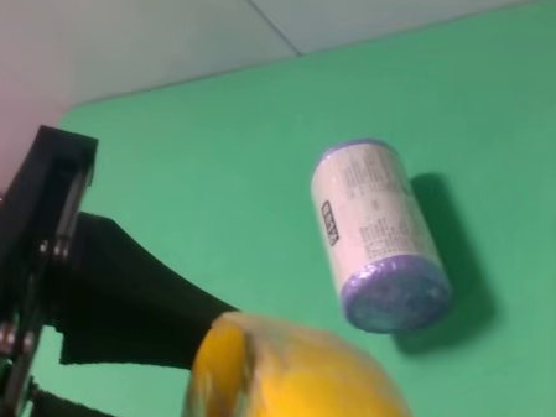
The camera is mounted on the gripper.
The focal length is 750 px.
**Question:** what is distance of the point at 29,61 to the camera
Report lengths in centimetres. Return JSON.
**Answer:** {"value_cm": 78.5}

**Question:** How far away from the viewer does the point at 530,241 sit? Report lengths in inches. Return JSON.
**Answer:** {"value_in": 16.5}

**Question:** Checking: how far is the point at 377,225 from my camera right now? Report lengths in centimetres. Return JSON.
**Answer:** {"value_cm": 41.1}

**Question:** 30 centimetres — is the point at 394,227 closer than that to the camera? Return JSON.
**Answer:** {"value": false}

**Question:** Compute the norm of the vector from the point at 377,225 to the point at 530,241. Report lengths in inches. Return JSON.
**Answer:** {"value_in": 3.4}

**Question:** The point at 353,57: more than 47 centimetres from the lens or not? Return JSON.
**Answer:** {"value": true}

